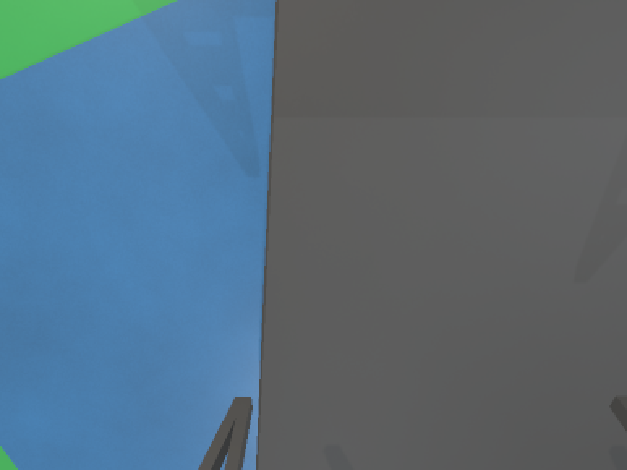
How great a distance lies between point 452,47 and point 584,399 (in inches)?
4.44

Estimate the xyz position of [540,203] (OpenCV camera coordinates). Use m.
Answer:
(0.063, -0.009, 0.106)

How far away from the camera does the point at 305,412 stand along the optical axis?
4.70 inches

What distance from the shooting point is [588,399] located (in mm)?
118

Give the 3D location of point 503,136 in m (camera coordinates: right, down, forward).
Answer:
(0.050, -0.026, 0.102)

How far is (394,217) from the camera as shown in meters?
0.107

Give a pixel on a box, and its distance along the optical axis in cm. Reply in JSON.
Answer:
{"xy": [506, 205], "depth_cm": 10.6}

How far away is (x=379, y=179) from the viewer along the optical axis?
0.343 feet

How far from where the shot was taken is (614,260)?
109 millimetres

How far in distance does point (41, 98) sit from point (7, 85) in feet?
0.034

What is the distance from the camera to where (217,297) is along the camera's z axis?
0.145 meters

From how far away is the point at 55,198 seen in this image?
0.138 meters

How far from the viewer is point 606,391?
4.63 inches
